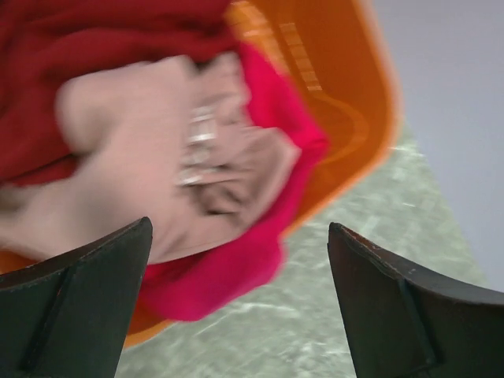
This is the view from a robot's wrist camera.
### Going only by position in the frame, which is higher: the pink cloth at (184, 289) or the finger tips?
the finger tips

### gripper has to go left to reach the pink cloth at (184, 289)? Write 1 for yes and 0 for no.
1

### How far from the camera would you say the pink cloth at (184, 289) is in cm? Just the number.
22.4

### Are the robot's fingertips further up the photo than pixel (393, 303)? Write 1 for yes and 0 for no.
1

